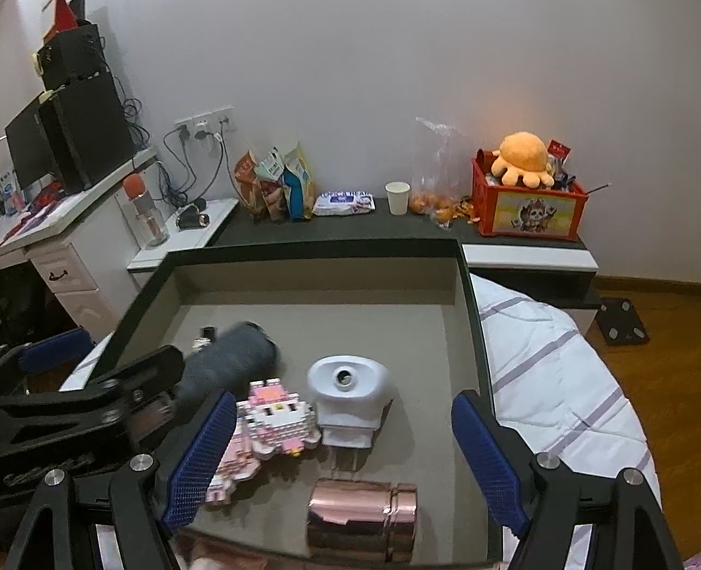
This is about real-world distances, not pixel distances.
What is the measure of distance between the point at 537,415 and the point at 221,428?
0.672ft

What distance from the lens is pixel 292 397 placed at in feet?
0.673

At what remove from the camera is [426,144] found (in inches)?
35.53

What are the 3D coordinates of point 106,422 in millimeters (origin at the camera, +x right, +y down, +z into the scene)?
(-77, 42, 78)

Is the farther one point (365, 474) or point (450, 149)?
point (450, 149)

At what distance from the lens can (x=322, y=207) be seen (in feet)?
3.438

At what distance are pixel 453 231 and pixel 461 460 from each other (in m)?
0.830

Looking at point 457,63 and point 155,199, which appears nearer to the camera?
point 457,63

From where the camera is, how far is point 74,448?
67 millimetres

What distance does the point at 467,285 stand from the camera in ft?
0.752

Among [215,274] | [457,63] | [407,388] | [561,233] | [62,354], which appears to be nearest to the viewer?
[62,354]

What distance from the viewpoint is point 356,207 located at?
1.034 metres

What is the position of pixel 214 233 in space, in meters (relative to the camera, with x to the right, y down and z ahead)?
(-0.442, -0.174, 1.026)

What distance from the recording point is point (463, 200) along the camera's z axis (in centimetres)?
103.8

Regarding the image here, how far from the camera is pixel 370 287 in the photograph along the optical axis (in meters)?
0.294

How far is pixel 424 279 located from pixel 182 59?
3.710 feet

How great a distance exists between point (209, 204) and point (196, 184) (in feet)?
0.334

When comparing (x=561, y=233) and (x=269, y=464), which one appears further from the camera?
(x=561, y=233)

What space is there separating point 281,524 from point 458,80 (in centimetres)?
106.5

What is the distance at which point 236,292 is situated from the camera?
1.038 ft

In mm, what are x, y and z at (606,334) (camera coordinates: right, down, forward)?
(1009, 172, 1022)

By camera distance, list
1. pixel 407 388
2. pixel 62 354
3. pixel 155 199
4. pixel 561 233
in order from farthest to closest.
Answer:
pixel 155 199 → pixel 561 233 → pixel 407 388 → pixel 62 354

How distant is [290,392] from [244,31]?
1.061 meters
